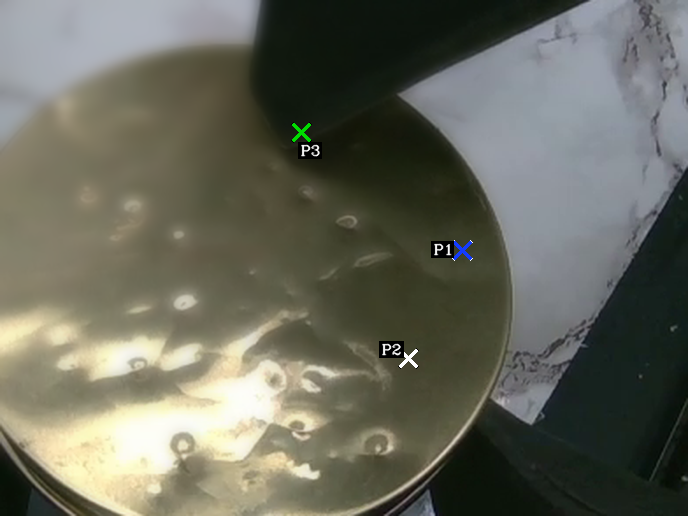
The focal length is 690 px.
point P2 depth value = 0.097 m
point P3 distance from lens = 0.105 m
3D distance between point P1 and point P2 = 0.020 m
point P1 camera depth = 0.107 m
